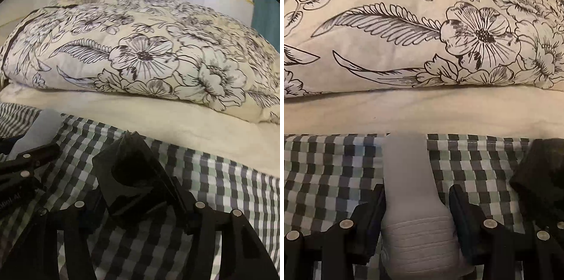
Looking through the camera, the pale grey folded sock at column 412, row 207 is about 9.4 cm away.
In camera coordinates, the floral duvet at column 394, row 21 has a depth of 15.9 cm.
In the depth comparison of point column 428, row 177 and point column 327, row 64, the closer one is point column 428, row 177.
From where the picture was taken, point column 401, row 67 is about 18.3 cm away.
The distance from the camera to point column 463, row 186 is 14.5 cm.
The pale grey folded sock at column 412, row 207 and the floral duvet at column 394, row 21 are 17.2 cm apart.
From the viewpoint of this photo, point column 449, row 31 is 17.2 cm away.
